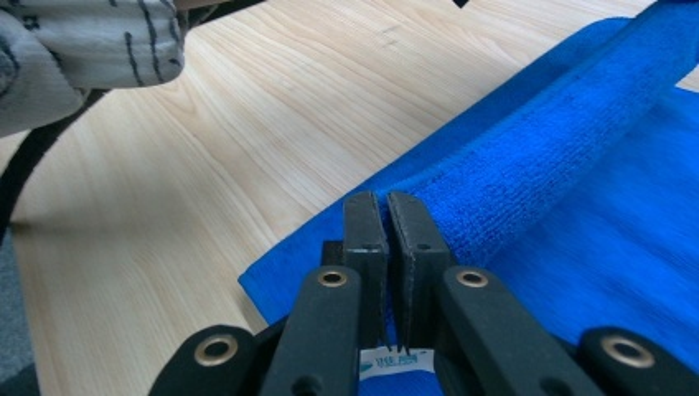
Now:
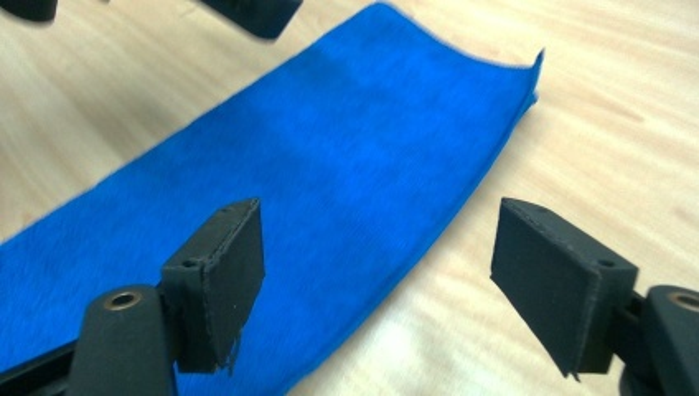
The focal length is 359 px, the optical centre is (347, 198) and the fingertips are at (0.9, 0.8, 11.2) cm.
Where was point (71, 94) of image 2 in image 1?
[303, 113]
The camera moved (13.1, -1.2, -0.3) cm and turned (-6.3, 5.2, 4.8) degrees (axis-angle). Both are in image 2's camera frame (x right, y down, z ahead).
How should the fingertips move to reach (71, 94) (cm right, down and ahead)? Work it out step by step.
Same point in image 1: (303, 113)
Lens distortion: small
Corrected for the turn = (303, 113) rotated by (6.3, -5.2, -4.8) degrees = (258, 74)
Parallax in x = 258 - 71 = 187 px
Pixels from centre = 258 - 347 = -89 px
Depth = (focal length · move right - pixels from centre · move ahead) / parallax = (359 · 13.1 - (-89) · (-0.3)) / 187 = (4702.9 - 26.7) / 187 = 4676.2 / 187 = 25.0 cm
Right of the camera ≈ -19.5 cm
Down from the camera ≈ -7.3 cm
Offset = (right, down, depth) - fingertips = (-19.5, -7.3, 25.0) - (0.9, 0.8, 11.2) = (-20.4, -8.1, 13.8) cm
Between the fingers? no
